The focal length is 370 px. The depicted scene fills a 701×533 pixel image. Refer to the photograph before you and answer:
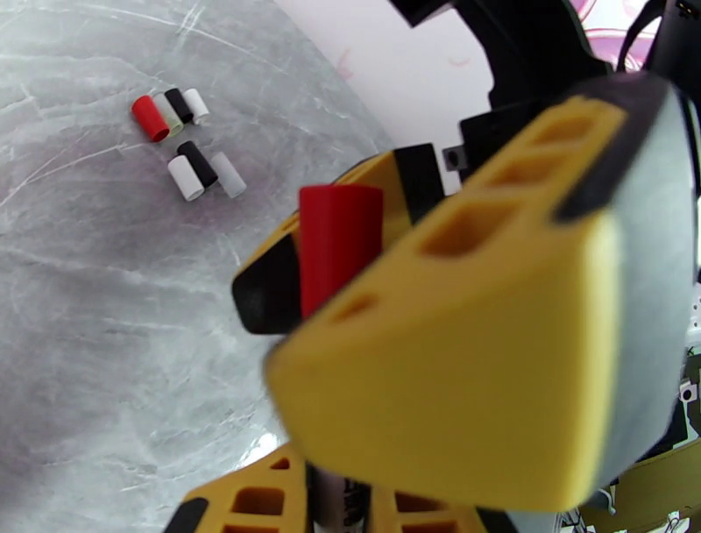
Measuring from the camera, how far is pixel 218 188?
0.265m

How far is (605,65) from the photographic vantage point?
0.214ft

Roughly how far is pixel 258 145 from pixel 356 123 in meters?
0.196

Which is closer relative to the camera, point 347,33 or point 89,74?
point 89,74

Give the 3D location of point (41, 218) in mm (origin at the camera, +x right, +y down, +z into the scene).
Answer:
(-180, -34, 157)

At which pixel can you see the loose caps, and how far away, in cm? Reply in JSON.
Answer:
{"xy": [188, 145], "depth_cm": 24.1}

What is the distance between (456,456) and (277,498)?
54 millimetres

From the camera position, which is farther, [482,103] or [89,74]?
[482,103]

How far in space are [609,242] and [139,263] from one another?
9.06 inches

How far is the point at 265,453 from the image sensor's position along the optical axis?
8.35 inches

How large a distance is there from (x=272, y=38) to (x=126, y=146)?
303mm

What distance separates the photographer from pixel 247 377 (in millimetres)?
226

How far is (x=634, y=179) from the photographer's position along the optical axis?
0.080 ft

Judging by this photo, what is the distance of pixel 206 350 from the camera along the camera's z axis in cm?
21.3

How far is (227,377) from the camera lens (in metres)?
0.217

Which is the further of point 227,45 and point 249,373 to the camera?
point 227,45

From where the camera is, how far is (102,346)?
16.6cm

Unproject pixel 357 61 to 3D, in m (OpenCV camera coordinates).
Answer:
(0.024, -0.353, 0.528)
